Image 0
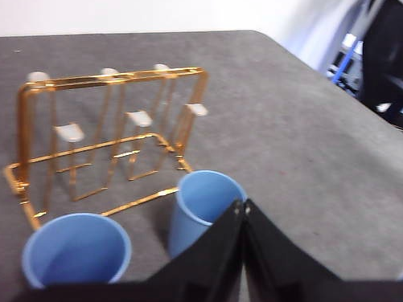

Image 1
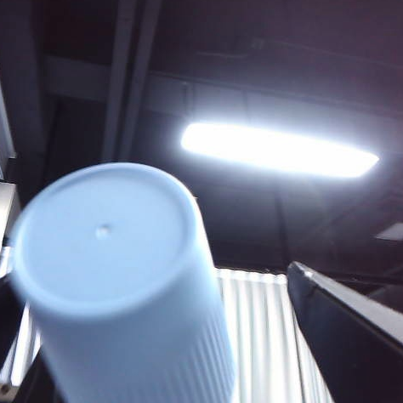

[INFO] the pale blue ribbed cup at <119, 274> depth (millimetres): 93
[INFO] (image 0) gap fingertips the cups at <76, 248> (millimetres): 283
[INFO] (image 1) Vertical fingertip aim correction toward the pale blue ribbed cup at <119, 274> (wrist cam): up
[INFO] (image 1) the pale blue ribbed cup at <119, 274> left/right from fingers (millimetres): 9 left
